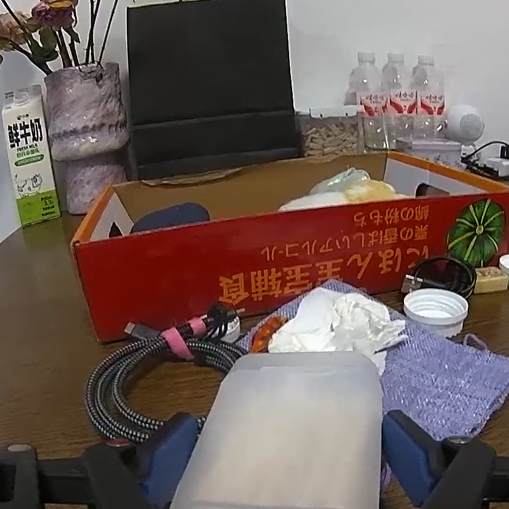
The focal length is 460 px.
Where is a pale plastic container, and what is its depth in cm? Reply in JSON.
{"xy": [285, 464], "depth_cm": 11.6}
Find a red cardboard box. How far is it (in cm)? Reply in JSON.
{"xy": [251, 259], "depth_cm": 28.9}
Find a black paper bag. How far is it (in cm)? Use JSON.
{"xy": [211, 100], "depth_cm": 64.5}
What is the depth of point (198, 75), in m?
0.626
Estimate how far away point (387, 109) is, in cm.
75.0
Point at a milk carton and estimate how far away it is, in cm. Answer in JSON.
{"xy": [28, 155], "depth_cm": 62.5}
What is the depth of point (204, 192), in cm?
48.6
